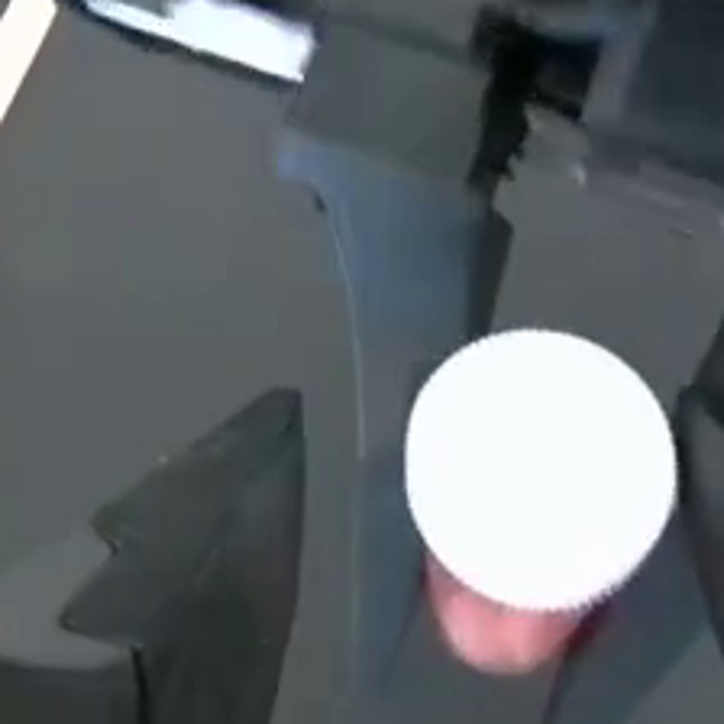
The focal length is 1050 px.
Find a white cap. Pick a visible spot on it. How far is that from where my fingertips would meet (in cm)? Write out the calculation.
Where the fingertips would meet: pixel (487, 425), depth ≈ 10.9 cm
White cap: pixel (534, 441), depth ≈ 10.5 cm
Ahead = object depth - fingertip depth = 10.5 - 10.9 = -0.4 cm
Right of the fingertips ≈ 0.4 cm
Down from the fingertips ≈ 0.1 cm
Straight-line distance = sqrt(ahead^2 + right^2 + down^2) = sqrt((-0.4)^2 + 0.4^2 + 0.1^2) = 0.6 cm
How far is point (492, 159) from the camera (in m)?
0.127
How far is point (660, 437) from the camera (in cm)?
10.4
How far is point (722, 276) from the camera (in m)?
0.270
